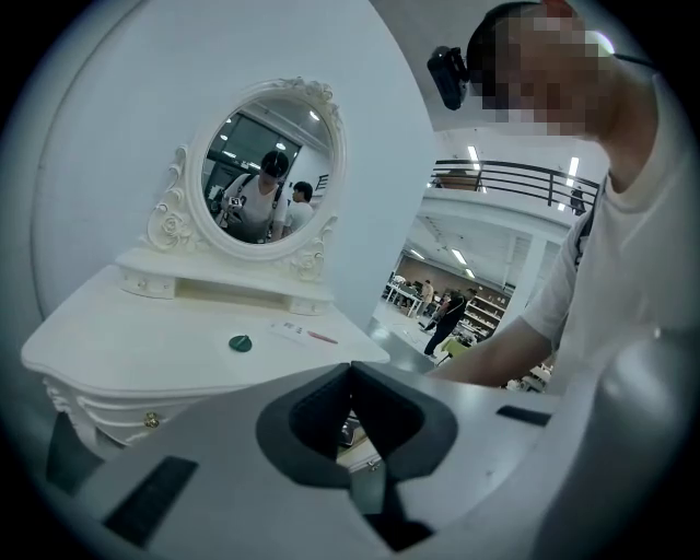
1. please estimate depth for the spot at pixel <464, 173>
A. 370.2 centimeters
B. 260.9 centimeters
B
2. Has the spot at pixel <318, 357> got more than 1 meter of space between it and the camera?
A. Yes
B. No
B
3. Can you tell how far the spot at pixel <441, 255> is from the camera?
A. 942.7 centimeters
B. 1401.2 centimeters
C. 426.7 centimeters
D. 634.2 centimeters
C
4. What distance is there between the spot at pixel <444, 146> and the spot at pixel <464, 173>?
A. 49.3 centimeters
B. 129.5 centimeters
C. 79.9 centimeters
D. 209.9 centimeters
D
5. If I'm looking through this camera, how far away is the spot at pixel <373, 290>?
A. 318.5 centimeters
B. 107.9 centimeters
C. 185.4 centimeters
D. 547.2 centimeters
B
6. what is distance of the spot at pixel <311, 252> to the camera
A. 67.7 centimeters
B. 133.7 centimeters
A
